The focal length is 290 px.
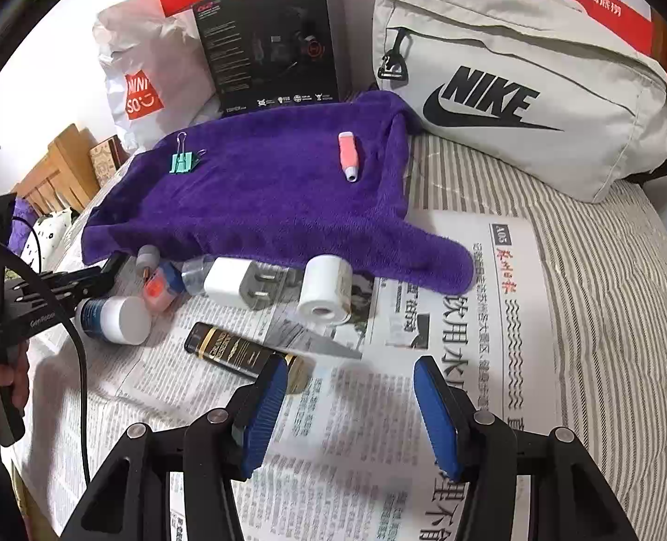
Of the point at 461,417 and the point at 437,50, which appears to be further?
the point at 437,50

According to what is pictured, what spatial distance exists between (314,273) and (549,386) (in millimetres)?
153

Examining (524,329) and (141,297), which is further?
(141,297)

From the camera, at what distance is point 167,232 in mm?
200

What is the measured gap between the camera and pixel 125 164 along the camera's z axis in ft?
1.43

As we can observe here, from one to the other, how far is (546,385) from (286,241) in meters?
0.18

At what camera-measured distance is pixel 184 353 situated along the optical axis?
0.17 meters

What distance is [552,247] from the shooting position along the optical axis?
0.584 feet

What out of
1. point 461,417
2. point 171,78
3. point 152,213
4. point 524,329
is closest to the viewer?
point 461,417

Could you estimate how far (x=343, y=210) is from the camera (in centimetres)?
22.0

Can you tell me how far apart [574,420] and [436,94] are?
1.001 feet

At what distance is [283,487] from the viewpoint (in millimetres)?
109

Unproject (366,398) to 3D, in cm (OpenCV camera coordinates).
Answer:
(1.7, 6.6, 13.7)

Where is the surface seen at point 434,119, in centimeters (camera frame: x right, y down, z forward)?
(10.6, -16.5, 26.6)

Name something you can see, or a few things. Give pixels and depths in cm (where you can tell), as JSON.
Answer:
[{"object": "striped bedsheet", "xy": [601, 274]}, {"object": "white tape roll", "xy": [323, 293], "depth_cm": 15.1}, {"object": "blue-and-white cream tube", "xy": [112, 319], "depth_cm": 15.6}, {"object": "black-and-gold tube", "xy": [238, 351], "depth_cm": 15.5}, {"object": "grey Nike bag", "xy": [522, 97], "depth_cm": 18.3}, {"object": "white charger", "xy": [233, 281], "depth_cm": 16.8}]

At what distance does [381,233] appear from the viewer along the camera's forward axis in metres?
0.16

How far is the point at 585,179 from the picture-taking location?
188 millimetres

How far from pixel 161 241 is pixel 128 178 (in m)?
0.18
